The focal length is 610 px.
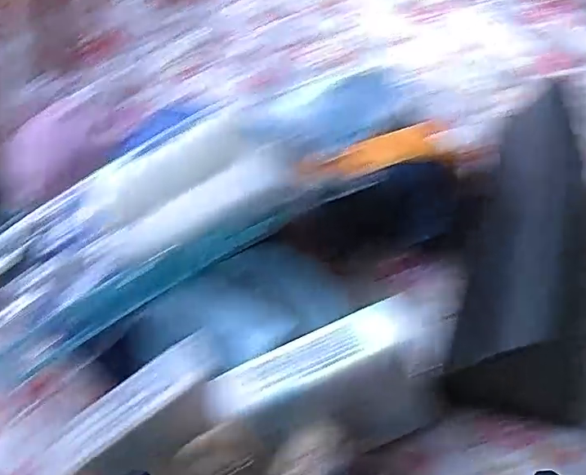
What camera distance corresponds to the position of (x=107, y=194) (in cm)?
25.2

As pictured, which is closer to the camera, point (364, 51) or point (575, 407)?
point (575, 407)

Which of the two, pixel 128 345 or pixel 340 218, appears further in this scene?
pixel 340 218

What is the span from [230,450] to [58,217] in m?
0.125

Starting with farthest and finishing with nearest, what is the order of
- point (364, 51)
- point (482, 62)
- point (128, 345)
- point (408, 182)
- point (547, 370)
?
1. point (364, 51)
2. point (482, 62)
3. point (408, 182)
4. point (128, 345)
5. point (547, 370)

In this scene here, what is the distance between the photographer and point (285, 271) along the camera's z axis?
0.264m

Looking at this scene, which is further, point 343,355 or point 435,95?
point 435,95

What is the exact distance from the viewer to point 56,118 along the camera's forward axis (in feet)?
1.278

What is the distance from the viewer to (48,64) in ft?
1.521

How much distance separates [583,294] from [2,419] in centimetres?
30.1

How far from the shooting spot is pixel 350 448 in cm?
22.3

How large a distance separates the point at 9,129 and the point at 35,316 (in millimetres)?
262

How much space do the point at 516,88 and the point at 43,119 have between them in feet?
1.020

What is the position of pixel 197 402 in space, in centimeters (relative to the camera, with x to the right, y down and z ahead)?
(-3.7, 6.1, 22.2)

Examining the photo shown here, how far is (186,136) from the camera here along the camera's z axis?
10.33 inches

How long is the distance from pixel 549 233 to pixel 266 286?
0.121 metres

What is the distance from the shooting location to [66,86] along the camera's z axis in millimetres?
437

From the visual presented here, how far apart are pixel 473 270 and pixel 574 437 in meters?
0.081

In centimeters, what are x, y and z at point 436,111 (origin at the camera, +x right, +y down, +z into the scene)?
(8.7, -7.9, 36.4)

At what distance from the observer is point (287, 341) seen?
0.253 m

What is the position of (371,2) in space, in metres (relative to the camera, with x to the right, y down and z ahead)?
(0.059, -0.190, 0.460)

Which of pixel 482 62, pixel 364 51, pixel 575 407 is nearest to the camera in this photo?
pixel 575 407

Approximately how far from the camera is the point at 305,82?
1.362ft
